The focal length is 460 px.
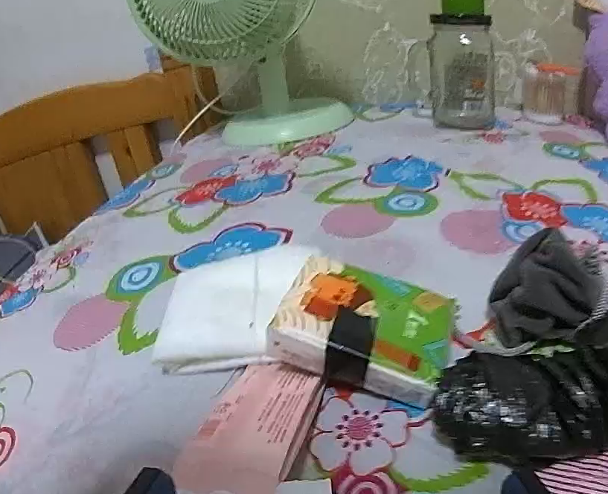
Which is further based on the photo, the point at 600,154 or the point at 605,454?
the point at 600,154

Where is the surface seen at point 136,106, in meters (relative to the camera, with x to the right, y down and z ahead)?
(-0.286, -0.253, 0.734)

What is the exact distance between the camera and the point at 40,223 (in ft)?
3.107

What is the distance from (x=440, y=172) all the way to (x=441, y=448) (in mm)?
283

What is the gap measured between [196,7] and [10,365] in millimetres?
383

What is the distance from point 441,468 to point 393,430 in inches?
1.03

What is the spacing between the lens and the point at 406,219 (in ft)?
1.058

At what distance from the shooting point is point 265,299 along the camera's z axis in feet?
0.735

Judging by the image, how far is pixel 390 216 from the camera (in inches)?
13.02

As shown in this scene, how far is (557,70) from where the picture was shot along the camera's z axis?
1.540 feet

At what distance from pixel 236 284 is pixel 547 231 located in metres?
0.155

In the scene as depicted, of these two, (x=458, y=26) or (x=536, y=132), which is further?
(x=536, y=132)

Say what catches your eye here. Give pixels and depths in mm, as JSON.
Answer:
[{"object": "floral table", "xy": [58, 392], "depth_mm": 224}, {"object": "pink packet", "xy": [259, 429], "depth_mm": 151}]

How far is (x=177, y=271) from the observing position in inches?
12.26

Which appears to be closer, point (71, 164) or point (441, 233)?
point (441, 233)

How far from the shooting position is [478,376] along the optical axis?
0.146 meters

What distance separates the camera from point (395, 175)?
0.398 m

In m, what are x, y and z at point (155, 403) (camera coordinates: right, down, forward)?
(-0.074, 0.073, 0.205)
